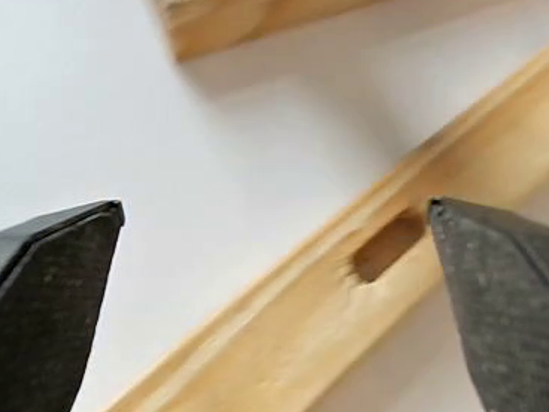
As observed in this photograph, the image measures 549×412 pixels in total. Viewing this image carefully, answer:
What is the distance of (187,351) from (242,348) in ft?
0.048

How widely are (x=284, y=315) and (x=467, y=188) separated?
7.4 centimetres

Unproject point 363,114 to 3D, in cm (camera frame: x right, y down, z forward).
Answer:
(3.3, -3.5, 16.8)

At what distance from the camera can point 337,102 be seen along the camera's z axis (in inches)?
6.60

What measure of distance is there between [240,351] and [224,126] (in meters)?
0.075

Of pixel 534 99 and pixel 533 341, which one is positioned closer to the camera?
pixel 533 341

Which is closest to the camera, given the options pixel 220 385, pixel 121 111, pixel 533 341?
pixel 533 341

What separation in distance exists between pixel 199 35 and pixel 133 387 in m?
0.116

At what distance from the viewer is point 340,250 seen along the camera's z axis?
138 millimetres

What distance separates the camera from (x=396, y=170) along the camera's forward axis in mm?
148

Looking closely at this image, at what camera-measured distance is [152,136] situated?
153mm

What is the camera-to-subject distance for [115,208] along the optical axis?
0.100 meters

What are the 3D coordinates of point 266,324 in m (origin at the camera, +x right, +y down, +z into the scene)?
(-0.002, 0.033, 0.130)

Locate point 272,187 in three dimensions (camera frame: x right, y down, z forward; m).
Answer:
(-0.001, -0.006, 0.152)

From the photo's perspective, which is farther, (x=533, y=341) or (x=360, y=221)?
(x=360, y=221)

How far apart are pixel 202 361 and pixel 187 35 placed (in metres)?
0.108

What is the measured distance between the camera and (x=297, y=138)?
160 mm

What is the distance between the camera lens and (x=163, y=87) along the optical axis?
0.524 ft

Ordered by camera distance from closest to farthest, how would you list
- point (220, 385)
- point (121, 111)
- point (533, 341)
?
point (533, 341) → point (220, 385) → point (121, 111)

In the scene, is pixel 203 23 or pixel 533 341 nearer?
pixel 533 341

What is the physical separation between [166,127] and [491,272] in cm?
11.5

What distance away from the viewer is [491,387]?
75 millimetres

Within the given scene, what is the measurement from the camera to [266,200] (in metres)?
0.150
